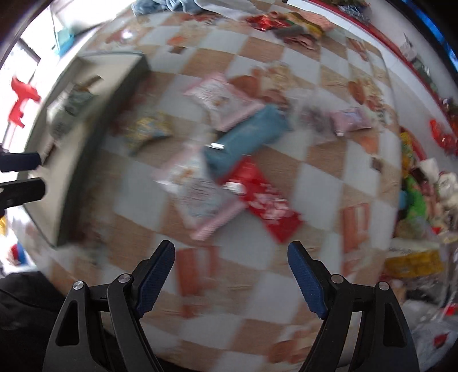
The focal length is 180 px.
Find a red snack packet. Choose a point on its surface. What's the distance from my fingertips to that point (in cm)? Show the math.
Where the fingertips would meet: pixel (232, 244), depth ~ 12.9 cm
Red snack packet: pixel (264, 200), depth ~ 17.7 cm
Forward = object depth - fingertip depth = 17.7 - 12.9 = 4.8 cm
Right of the fingertips ~ 3.3 cm
Down from the fingertips ~ -3.1 cm
Total distance = sqrt(forward**2 + right**2 + down**2) = sqrt(4.8**2 + 3.3**2 + (-3.1)**2) = 6.6 cm
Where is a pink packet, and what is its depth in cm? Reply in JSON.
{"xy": [229, 106], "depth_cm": 17.7}
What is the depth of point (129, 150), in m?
0.19
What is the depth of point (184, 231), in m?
0.18
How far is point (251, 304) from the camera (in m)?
0.18
